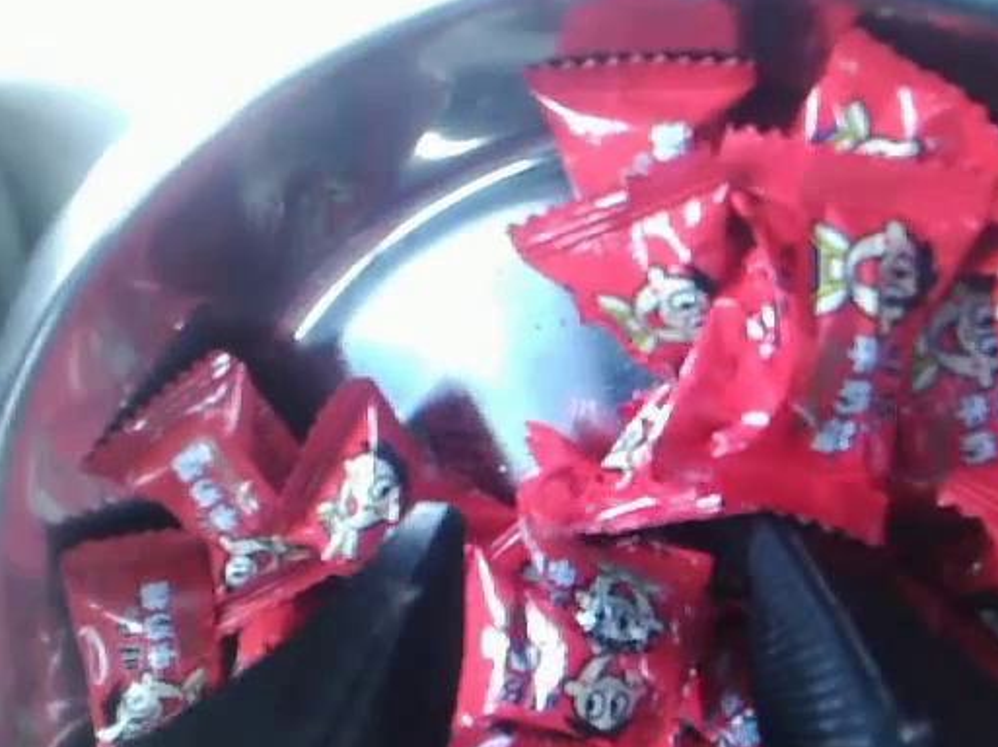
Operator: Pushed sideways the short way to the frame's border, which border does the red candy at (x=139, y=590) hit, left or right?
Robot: left
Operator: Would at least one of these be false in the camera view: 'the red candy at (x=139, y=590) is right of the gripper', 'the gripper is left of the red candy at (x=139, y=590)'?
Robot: yes
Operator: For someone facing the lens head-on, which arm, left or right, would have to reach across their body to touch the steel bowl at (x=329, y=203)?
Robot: left
